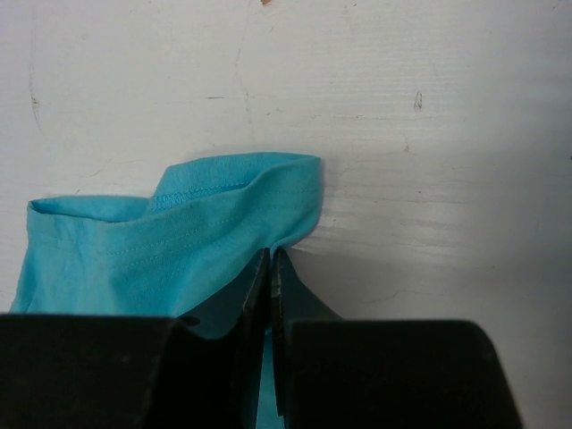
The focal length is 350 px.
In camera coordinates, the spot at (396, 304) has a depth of 139 millimetres.
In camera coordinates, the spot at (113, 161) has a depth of 172 millimetres.
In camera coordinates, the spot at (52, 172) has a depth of 181 millimetres.
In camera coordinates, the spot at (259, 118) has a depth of 154 millimetres.
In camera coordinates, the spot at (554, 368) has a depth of 126 millimetres.
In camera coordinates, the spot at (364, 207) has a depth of 143 millimetres.
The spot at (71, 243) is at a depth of 173 millimetres.
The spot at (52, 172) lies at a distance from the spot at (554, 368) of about 240 millimetres.
